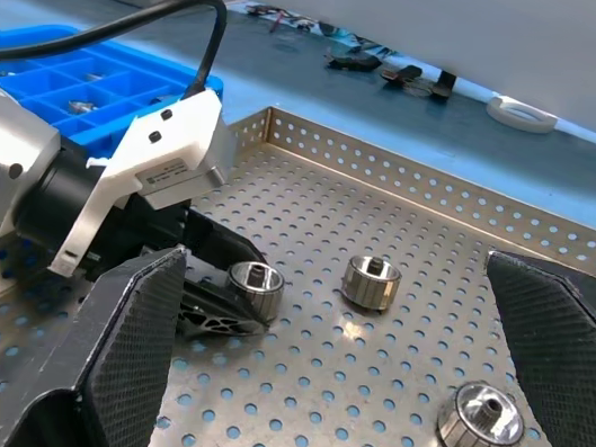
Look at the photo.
By how much does the camera's distance to the spot at (335, 250) exceed its distance to the spot at (147, 405)? About 10.5 inches
If I'm looking through this camera, how far away is the spot at (46, 223)? About 7.6 inches
Give the depth of the spot at (508, 277) relative to the camera. About 3.7 inches
